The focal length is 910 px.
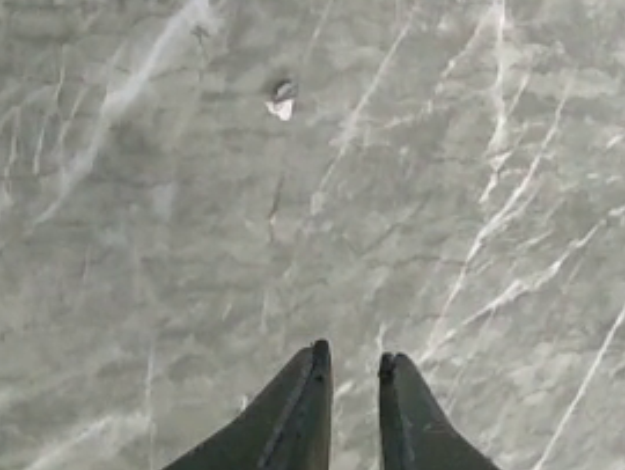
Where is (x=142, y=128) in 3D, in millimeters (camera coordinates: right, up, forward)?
(-48, 30, 266)

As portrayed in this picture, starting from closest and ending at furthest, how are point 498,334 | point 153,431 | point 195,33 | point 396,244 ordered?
point 195,33 → point 153,431 → point 396,244 → point 498,334

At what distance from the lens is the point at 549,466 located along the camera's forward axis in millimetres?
418

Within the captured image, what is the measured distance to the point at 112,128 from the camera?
261 mm

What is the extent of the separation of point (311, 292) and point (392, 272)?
34 mm

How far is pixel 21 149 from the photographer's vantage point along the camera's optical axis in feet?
0.821

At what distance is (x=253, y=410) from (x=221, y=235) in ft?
0.584

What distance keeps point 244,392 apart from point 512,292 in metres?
0.123

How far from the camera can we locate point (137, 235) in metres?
0.275

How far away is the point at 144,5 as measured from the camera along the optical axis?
0.837 ft

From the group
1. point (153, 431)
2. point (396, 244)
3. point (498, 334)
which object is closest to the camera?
point (153, 431)

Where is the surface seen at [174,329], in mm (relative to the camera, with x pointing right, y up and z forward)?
(-43, -30, 291)

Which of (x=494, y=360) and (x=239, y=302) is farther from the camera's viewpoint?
(x=494, y=360)

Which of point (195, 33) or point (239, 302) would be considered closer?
point (195, 33)

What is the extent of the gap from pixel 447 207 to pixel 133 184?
121mm

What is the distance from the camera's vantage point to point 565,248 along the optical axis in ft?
1.233

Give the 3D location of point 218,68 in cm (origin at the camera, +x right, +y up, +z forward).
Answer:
(-2.7, 4.9, 27.2)

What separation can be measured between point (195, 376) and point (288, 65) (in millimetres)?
105

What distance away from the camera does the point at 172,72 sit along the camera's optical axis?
26.5 cm

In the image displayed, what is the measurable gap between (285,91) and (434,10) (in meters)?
0.061

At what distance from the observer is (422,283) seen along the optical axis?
0.339 m

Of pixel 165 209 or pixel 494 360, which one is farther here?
pixel 494 360

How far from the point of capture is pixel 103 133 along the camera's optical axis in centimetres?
26.0
